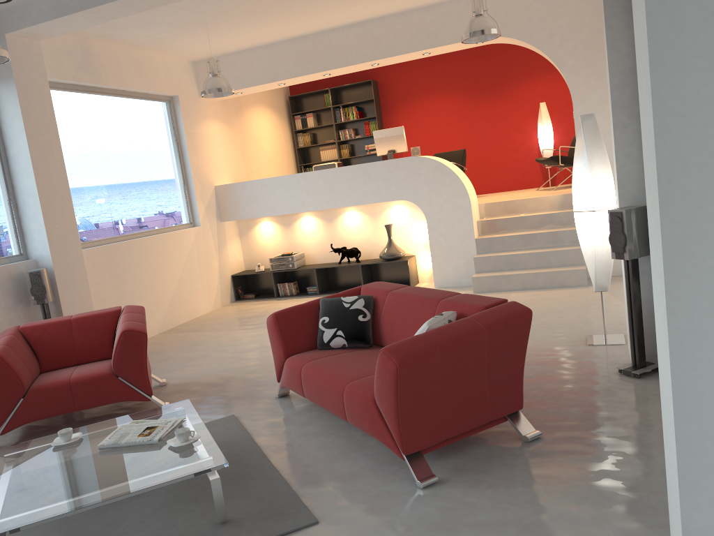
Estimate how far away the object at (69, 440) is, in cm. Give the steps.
Opposite edges: (51, 443), (82, 434)
True size ≈ 18.1 cm
Size in pixels = √((82 - 51)² + (443 - 434)²) = 32 px
Focal length ≈ 620 px
Distance = focal length · true size / size in pixels = 620 · 18.1 / 32 = 350.7 cm
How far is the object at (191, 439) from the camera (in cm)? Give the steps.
Opposite edges: (167, 443), (197, 433)
True size ≈ 16.7 cm
Size in pixels = √((197 - 167)² + (443 - 433)²) = 32 px
Distance = focal length · true size / size in pixels = 620 · 16.7 / 32 = 323.6 cm
